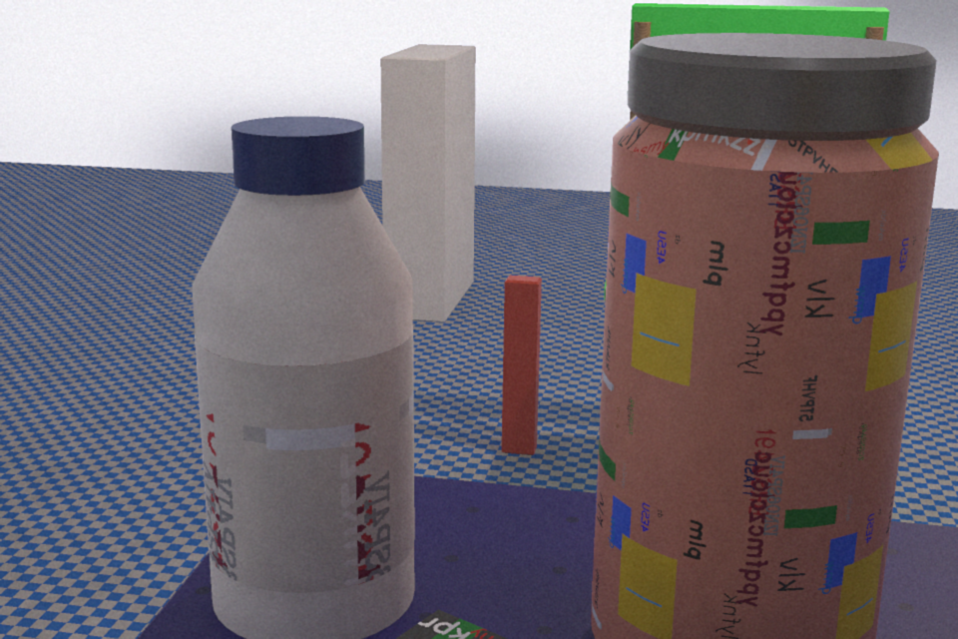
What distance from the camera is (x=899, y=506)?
211.9 centimetres

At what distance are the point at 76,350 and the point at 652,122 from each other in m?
2.80

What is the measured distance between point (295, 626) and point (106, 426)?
225.6cm

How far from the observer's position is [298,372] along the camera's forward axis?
0.864 ft

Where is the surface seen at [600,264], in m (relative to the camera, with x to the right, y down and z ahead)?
(0.372, -0.170, 3.660)

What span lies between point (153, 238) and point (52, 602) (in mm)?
2270

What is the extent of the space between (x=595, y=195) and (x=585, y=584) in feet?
14.34

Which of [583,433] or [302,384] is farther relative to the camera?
[583,433]

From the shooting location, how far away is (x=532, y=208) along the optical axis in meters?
4.40

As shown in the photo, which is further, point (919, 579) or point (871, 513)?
point (919, 579)

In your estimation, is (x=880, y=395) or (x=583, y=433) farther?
(x=583, y=433)

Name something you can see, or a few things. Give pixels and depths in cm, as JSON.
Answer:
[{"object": "jar", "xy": [758, 333], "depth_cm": 22.8}]

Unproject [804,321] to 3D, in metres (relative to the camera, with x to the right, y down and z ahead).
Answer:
(0.062, 0.000, 0.226)

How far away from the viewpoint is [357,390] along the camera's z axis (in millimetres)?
269

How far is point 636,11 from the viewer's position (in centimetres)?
201.6

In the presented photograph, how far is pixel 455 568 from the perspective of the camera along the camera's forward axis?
321 mm

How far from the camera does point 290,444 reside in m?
0.27

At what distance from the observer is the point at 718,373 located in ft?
0.76
